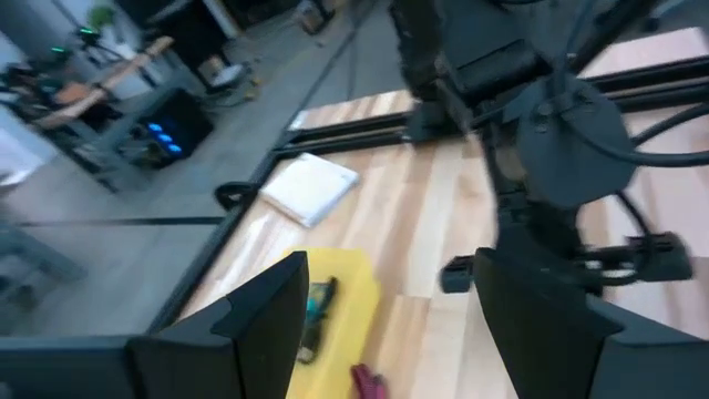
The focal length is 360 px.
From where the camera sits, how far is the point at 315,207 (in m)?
0.61

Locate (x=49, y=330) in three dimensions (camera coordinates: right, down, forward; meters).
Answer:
(-2.011, 0.833, 2.311)

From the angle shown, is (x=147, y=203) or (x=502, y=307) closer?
(x=502, y=307)

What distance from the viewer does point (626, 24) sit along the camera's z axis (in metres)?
0.41

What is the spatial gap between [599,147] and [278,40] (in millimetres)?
5355

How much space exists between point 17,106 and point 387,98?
142.46 inches

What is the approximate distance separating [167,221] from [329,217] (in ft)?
8.28

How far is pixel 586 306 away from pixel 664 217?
40.6cm

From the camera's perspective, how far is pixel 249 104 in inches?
146.53

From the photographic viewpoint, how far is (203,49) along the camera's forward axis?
418.2 centimetres

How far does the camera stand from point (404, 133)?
63.0cm

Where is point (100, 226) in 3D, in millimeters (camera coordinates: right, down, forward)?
(-2271, 209, 3129)

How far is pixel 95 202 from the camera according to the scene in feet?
11.61

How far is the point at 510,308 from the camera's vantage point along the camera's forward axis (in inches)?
3.34

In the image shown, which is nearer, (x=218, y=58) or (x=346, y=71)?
(x=346, y=71)

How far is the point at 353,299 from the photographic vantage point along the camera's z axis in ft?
1.29

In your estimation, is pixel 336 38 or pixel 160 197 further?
pixel 336 38
